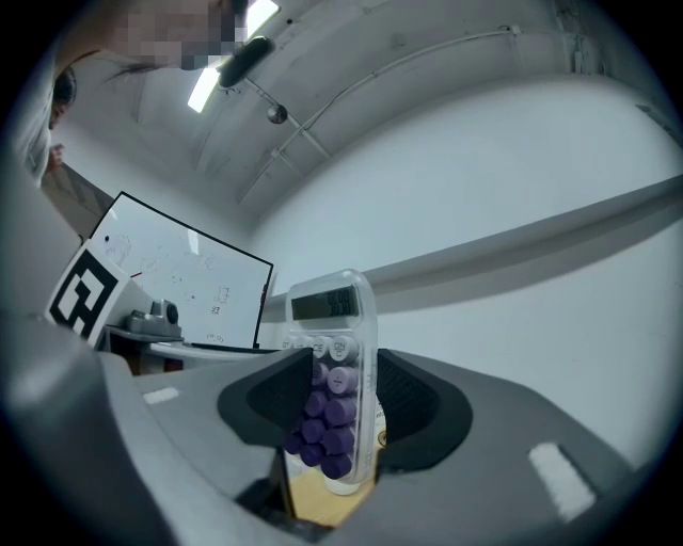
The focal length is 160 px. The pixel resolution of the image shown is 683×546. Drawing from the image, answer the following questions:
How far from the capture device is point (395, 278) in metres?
0.700

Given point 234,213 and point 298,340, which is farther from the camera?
point 234,213

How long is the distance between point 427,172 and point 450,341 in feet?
2.451

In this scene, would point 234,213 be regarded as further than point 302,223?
Yes

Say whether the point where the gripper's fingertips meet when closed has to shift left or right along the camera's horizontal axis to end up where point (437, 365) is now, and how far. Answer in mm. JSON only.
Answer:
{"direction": "right", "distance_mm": 55}

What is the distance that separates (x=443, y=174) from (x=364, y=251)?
50.7cm

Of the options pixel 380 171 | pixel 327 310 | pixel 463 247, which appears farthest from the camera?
pixel 380 171

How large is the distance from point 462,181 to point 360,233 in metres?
0.506

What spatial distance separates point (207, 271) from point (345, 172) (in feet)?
3.894

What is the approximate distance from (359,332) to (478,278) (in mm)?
625

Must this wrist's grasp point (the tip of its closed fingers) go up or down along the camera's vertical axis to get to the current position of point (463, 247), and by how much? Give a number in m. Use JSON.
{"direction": "up", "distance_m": 0.128}

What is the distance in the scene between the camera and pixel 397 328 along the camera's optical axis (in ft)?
2.040

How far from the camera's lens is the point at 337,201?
1032 mm

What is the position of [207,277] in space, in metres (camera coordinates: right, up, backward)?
(-0.786, -0.044, -0.756)

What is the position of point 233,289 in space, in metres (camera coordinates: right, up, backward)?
(-0.674, -0.117, -0.852)

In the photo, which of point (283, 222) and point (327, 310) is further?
point (283, 222)

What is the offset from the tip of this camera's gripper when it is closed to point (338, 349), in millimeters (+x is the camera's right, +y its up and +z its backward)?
(3, -1, 3)

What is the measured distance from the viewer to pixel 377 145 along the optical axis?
3.482 feet

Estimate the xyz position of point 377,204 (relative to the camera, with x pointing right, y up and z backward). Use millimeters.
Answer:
(163, 335, -774)

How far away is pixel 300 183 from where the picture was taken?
177.3 cm

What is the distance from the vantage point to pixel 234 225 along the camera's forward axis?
6.890 ft

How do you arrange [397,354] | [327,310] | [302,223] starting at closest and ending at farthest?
[397,354] → [327,310] → [302,223]

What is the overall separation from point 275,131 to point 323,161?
2.292 feet

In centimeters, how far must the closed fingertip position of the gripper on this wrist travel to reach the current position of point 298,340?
3.7

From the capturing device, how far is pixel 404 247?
0.577 m

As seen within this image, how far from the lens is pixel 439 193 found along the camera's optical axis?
572 millimetres

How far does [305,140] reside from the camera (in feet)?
4.532
